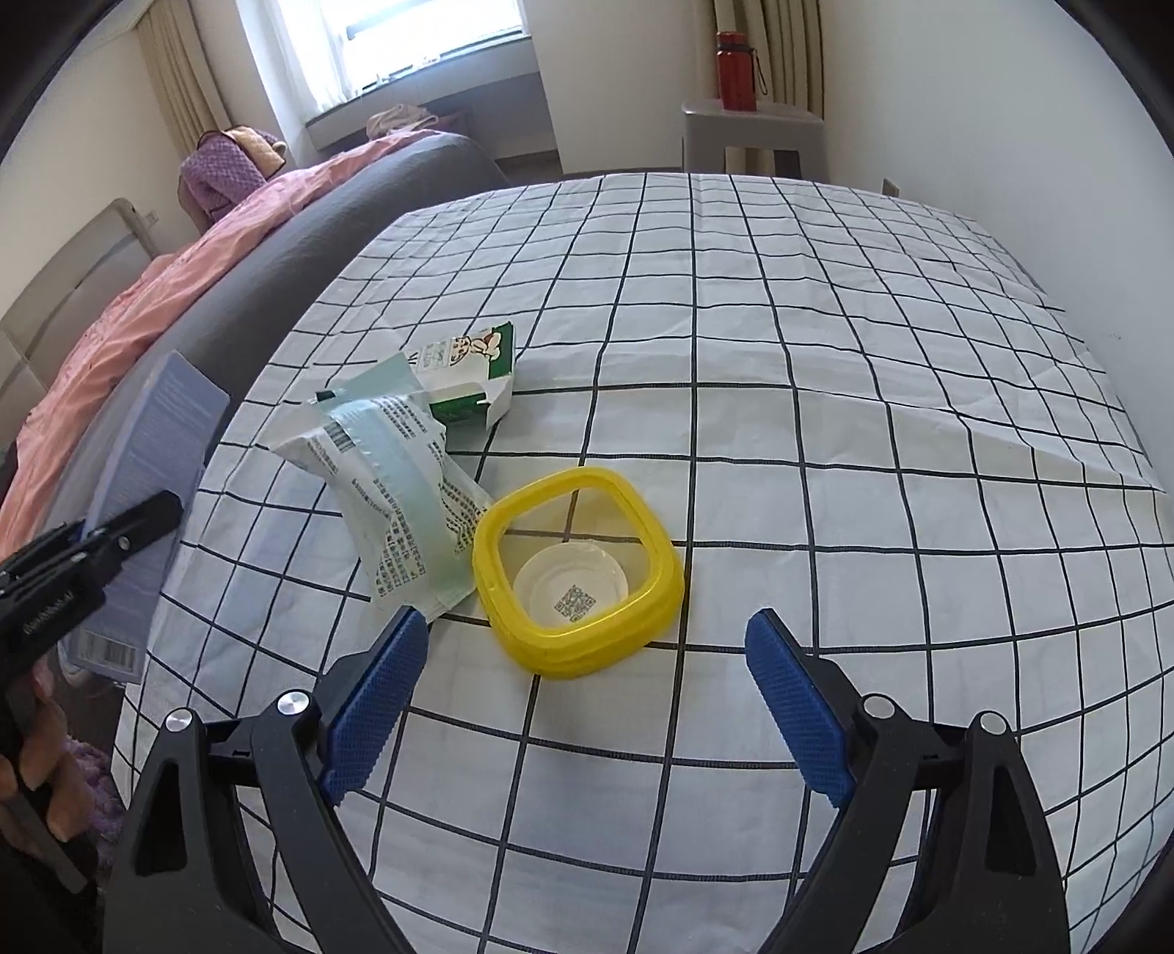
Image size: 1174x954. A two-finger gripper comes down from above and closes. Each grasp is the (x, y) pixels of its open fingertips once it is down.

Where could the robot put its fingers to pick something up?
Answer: [[464, 630], [682, 517]]

